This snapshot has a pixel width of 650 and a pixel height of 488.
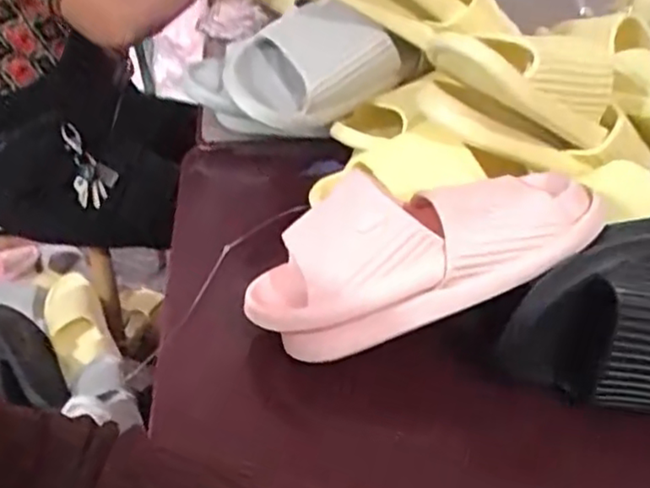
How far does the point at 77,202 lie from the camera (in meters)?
1.084

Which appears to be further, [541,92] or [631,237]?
[541,92]

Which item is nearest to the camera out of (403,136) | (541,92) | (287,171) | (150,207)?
(541,92)

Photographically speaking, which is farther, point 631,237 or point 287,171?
point 287,171

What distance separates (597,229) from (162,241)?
2.715ft

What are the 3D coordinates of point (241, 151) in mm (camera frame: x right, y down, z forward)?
(-92, -102, 734)

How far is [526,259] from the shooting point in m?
0.419

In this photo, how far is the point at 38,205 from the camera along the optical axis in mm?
1120

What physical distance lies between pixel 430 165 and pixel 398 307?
0.177 meters

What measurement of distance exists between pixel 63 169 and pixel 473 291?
862 mm

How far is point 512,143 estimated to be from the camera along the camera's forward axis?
1.749 feet

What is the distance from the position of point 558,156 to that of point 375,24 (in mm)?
201

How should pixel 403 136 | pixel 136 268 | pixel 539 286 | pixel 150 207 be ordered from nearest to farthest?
pixel 539 286
pixel 403 136
pixel 150 207
pixel 136 268

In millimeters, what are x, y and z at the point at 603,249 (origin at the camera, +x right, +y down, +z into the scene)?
(174, 3, 414)

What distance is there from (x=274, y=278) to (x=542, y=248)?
18.4 cm

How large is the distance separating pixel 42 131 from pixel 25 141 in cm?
3.8

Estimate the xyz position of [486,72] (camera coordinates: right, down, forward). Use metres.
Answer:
(0.117, -0.124, 0.479)

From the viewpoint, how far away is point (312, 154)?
0.682 m

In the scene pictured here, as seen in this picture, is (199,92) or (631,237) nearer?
(631,237)

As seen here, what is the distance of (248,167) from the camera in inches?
28.98

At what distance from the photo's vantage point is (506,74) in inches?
18.49

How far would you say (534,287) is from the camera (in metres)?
0.409

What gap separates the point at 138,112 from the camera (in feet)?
3.524
